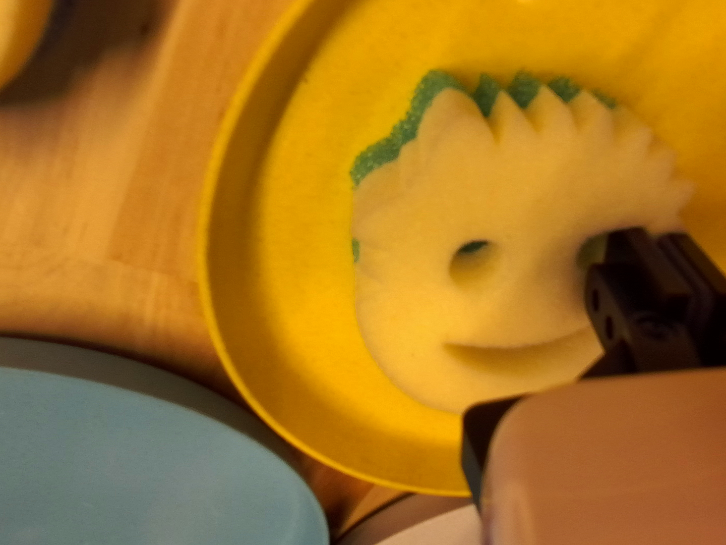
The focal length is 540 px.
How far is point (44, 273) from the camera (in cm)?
16.5
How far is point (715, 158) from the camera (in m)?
0.18
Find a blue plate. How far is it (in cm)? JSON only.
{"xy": [104, 454], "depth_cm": 21.1}
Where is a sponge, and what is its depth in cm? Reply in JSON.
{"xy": [517, 169], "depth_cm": 13.6}
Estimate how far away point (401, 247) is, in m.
0.14
